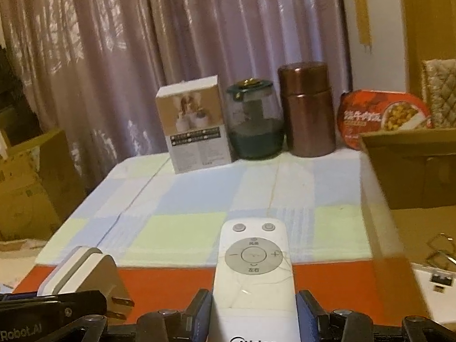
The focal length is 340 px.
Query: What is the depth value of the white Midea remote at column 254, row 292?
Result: approx. 14.3 cm
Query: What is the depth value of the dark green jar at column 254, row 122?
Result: approx. 69.5 cm
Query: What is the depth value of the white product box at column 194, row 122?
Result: approx. 68.4 cm
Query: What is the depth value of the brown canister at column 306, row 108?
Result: approx. 65.9 cm
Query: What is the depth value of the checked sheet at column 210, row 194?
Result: approx. 63.9 cm
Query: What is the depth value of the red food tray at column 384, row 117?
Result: approx. 63.7 cm
